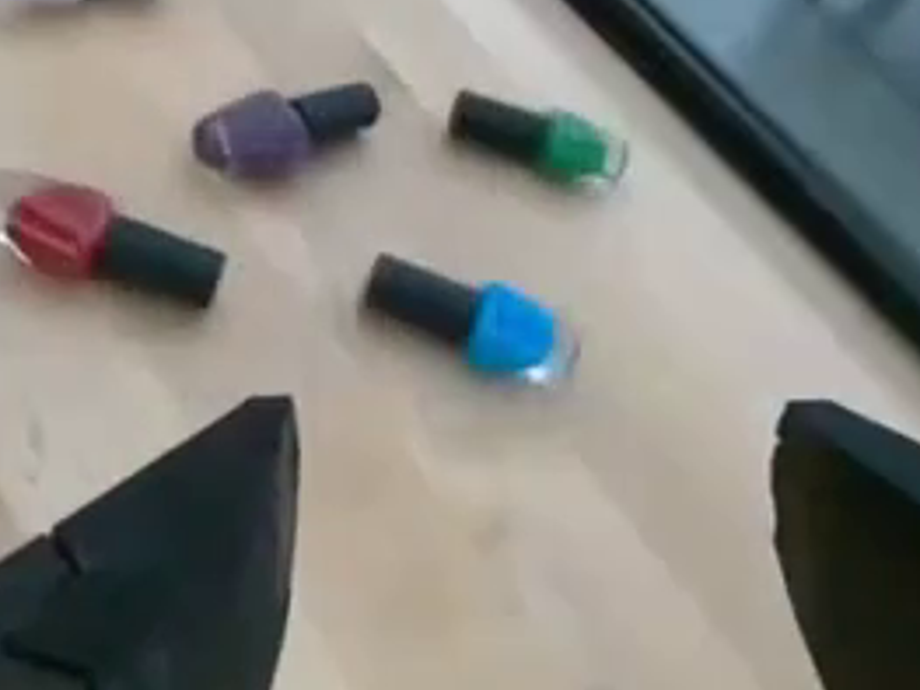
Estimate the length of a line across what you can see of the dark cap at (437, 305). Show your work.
Real size: about 3.2 cm
Opposite edges: (368, 278), (475, 321)
Size in pixels = sqrt((475 - 368)^2 + (321 - 278)^2) = 115 px
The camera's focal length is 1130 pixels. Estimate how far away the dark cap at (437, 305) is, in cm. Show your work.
Distance from the camera = focal length * real size / size in pixels = 1130 * 3.2 / 115 = 31.4 cm
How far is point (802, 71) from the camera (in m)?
2.378
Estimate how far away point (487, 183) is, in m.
0.376
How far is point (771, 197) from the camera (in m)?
0.428
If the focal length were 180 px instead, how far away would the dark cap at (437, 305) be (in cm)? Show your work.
Distance from the camera = focal length * real size / size in pixels = 180 * 3.2 / 115 = 5.0 cm
